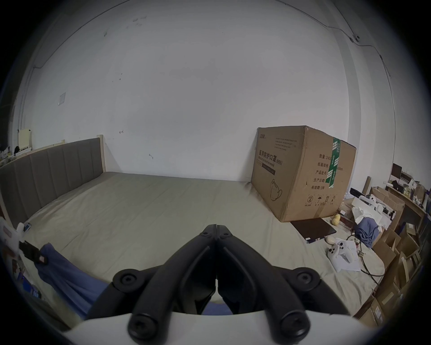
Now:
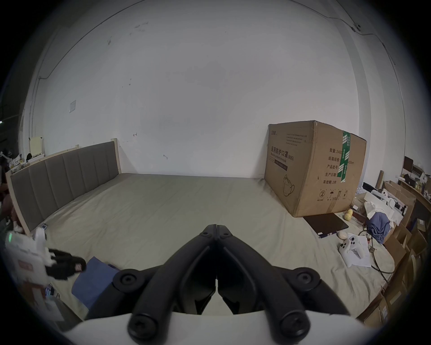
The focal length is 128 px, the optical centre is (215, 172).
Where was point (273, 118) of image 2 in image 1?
[263, 122]
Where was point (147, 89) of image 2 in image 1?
[137, 85]
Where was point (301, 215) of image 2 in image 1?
[289, 219]
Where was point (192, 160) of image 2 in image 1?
[178, 161]
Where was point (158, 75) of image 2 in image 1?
[150, 71]
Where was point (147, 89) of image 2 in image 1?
[137, 86]
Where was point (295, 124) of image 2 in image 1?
[285, 128]
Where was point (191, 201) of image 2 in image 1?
[176, 203]
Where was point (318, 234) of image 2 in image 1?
[306, 240]
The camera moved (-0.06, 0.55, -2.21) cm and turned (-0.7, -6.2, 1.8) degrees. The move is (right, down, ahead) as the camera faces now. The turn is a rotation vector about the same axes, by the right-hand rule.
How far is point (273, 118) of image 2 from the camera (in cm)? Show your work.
Match in image 1: (263, 122)
Lens distortion: too large to triangulate
Depth by eye ≈ 98.4 cm
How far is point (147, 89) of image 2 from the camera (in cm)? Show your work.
Match in image 1: (137, 86)
Lens distortion: too large to triangulate
Depth by eye ≈ 92.7 cm
